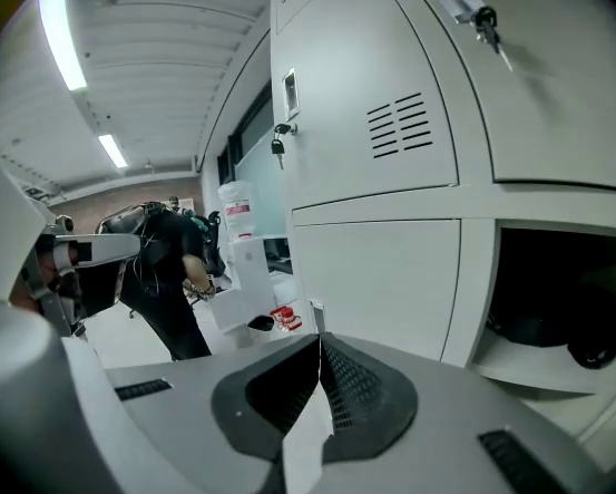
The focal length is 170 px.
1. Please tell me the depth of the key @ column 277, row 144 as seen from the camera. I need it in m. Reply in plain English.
The z-distance from the camera to the key @ column 277, row 144 is 0.253 m.
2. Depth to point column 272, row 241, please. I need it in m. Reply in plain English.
The range from the camera to point column 272, row 241 is 2.385 m.
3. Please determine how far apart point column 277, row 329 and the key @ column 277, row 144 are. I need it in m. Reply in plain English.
Point column 277, row 329 and the key @ column 277, row 144 are 0.794 m apart.
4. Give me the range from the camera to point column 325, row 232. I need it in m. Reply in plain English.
The z-distance from the camera to point column 325, row 232 is 0.254 m.
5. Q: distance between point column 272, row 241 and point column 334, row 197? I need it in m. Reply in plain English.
The straight-line distance between point column 272, row 241 and point column 334, row 197 is 2.226 m.
